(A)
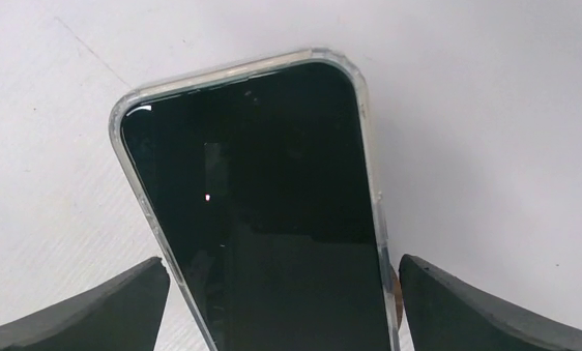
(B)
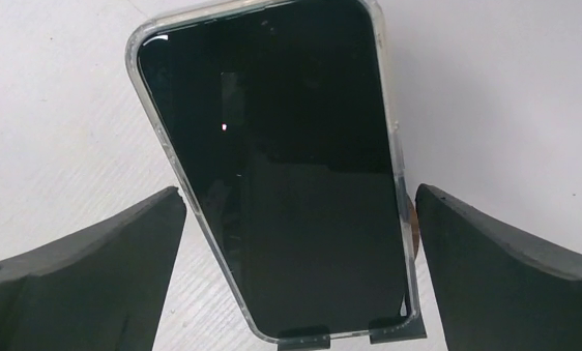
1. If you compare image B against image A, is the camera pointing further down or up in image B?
down
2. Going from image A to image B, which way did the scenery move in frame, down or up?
up
